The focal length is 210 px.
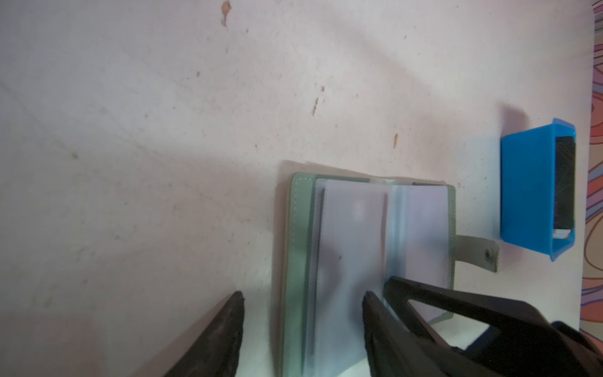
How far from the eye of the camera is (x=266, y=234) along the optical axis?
104 millimetres

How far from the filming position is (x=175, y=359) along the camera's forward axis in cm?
8.5

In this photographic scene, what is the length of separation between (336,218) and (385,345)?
5.9 centimetres

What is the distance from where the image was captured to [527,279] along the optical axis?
0.935 ft

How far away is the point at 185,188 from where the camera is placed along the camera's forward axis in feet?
0.283

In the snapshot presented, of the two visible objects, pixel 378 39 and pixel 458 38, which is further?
pixel 458 38

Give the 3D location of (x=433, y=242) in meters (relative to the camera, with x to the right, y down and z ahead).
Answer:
(0.103, 0.042, 0.166)

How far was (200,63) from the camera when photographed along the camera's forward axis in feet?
0.288

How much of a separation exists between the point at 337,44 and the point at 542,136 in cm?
22.8

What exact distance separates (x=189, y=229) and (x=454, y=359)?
121 millimetres

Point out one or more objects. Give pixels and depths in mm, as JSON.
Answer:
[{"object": "card holder", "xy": [421, 228], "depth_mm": 158}, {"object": "blue tray", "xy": [528, 189], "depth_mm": 214}]

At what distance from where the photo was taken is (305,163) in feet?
0.371

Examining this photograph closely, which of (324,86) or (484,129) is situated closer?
(324,86)

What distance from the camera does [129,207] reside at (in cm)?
7.7

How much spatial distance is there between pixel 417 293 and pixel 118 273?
0.491 ft

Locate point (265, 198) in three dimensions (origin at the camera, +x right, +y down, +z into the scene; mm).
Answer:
(-19, 6, 103)

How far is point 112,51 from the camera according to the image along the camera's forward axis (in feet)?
0.244

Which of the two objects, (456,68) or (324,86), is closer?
(324,86)
